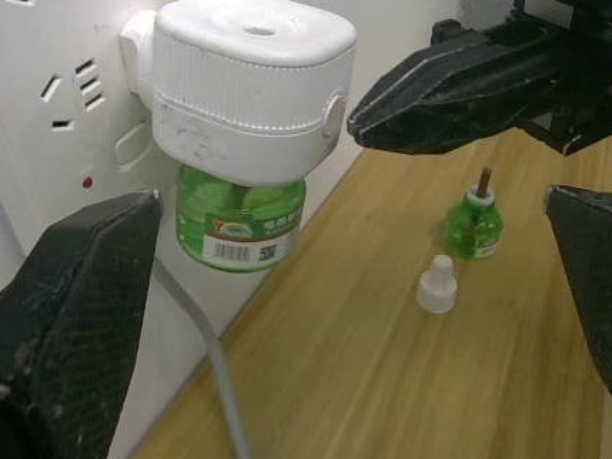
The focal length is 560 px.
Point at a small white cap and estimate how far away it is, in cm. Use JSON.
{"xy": [435, 284], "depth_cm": 37.1}
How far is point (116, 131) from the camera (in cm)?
20.1
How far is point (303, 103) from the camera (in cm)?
14.4
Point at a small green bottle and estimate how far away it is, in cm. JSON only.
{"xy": [474, 225], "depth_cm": 41.0}
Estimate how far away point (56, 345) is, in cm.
6.2
